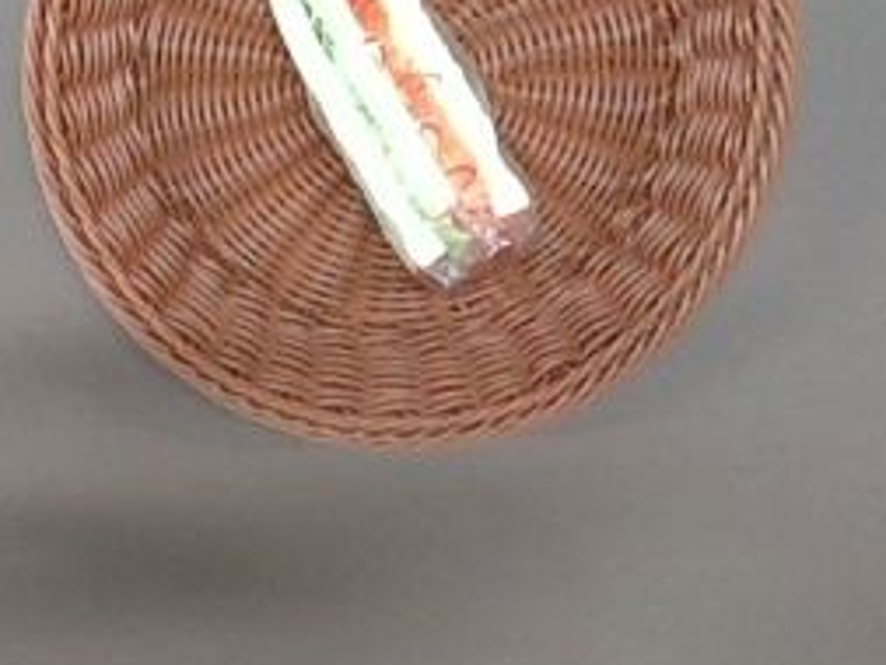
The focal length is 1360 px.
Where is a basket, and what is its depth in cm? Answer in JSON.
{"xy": [180, 243], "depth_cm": 57.8}
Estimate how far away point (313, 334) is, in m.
0.587
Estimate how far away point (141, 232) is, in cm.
56.6
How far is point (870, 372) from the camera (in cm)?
60.0
